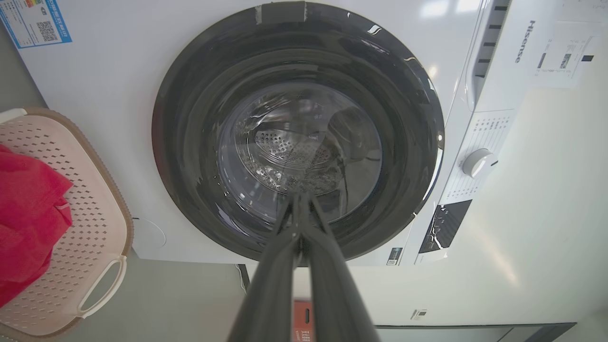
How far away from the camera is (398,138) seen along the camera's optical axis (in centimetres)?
38.3

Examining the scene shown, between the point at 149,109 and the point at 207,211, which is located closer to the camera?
the point at 149,109

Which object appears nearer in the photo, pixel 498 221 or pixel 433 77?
pixel 433 77

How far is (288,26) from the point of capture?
30.8 centimetres

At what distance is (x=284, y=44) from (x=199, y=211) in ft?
1.128

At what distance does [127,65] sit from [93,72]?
0.067 meters

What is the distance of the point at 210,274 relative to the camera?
114.1cm

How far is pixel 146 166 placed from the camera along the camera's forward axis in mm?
474

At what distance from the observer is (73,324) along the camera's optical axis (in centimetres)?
33.7

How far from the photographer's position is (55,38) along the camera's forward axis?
349 mm

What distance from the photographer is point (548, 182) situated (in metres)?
0.513

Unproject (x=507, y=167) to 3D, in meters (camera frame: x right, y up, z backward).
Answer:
(0.435, 0.031, -0.488)

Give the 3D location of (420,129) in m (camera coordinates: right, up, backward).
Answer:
(0.183, 0.083, -0.367)

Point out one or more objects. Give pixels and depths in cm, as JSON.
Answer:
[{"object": "laundry basket", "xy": [90, 214], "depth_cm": 44.3}]

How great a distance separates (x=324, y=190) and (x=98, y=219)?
0.459 metres

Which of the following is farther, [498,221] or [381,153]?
[498,221]

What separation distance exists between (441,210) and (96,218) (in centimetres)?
72.2

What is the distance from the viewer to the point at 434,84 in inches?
14.64
